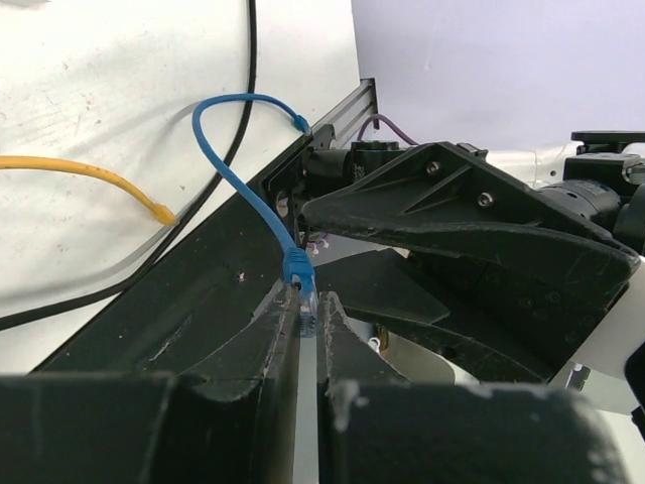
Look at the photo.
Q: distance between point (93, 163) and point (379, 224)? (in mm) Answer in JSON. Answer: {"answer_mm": 213}
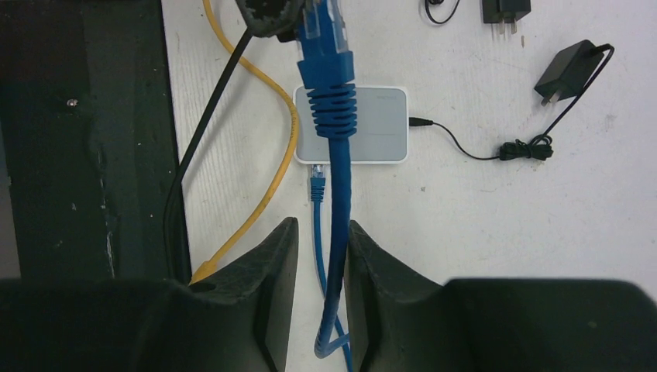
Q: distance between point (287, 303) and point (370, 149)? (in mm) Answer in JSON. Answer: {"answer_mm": 200}
